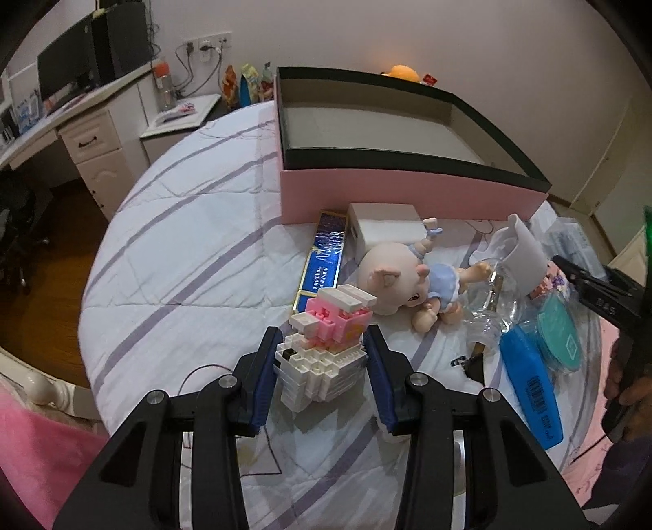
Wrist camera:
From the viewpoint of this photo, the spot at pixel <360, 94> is 29.1 cm away.
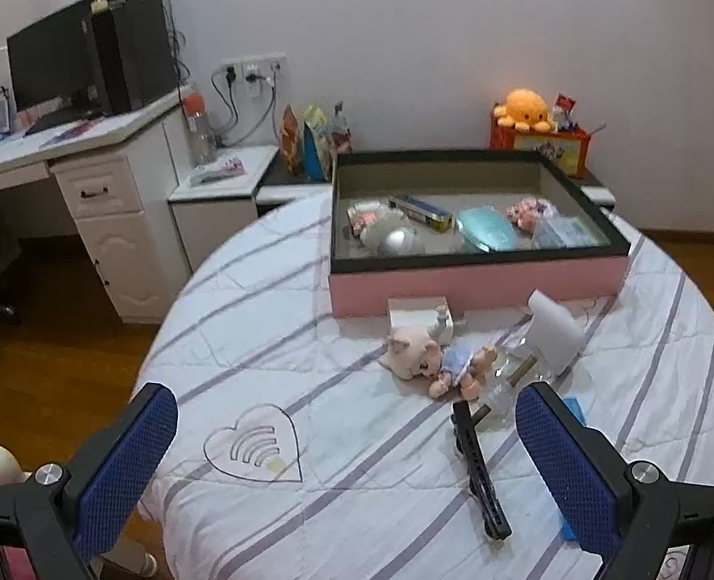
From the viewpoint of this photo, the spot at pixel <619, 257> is 32.3 cm away.
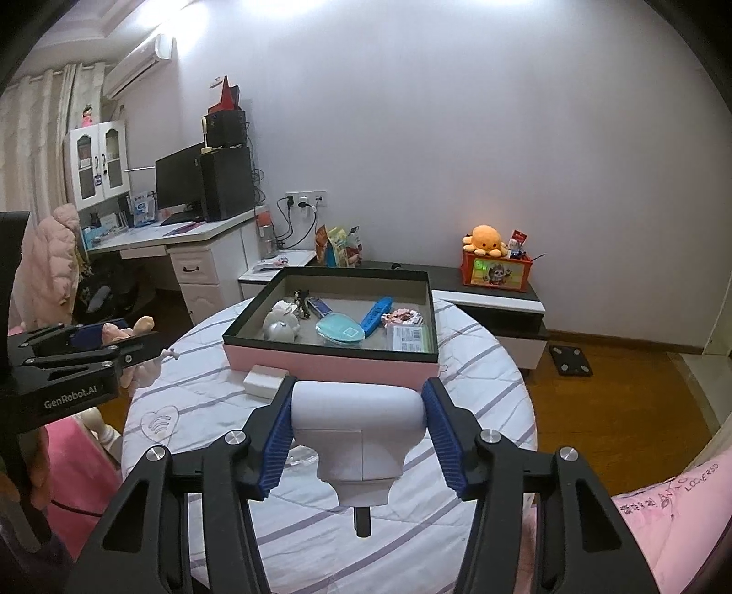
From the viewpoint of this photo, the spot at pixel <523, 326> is 113.2 cm away.
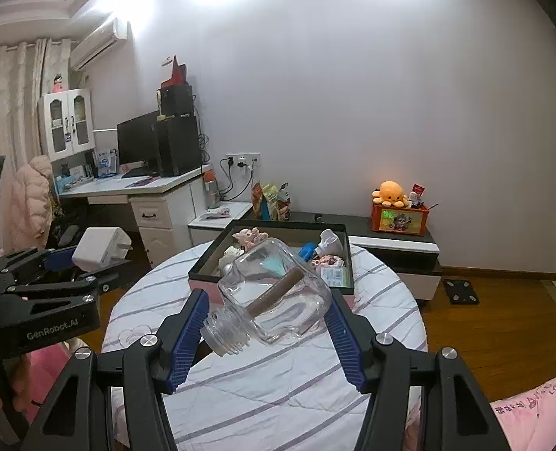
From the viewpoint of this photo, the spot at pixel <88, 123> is 171.7 cm away.
